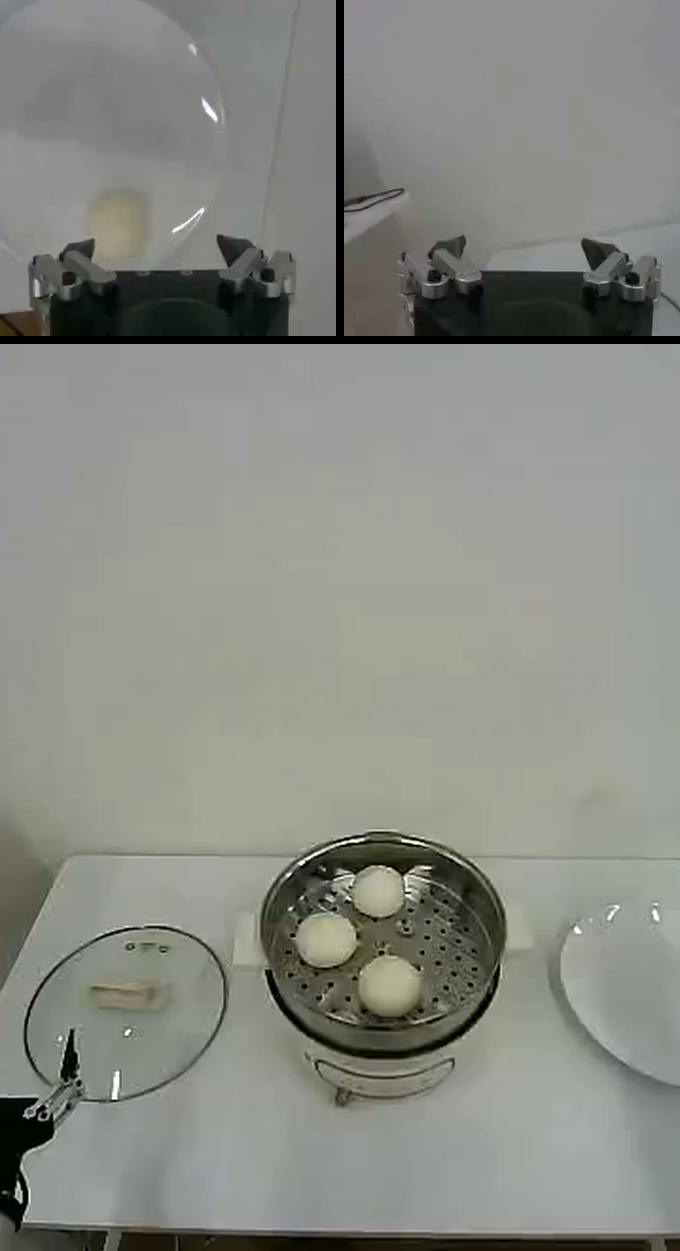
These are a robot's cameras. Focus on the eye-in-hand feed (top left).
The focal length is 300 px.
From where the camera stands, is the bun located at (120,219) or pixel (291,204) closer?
The bun located at (120,219).
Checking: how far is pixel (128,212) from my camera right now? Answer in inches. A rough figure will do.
Approximately 15 in.
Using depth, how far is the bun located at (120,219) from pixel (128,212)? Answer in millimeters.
Approximately 14 mm.
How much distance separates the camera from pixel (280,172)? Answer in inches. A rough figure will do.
Approximately 19 in.
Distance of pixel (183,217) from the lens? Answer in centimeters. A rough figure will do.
Approximately 41 cm.
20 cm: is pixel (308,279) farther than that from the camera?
Yes.
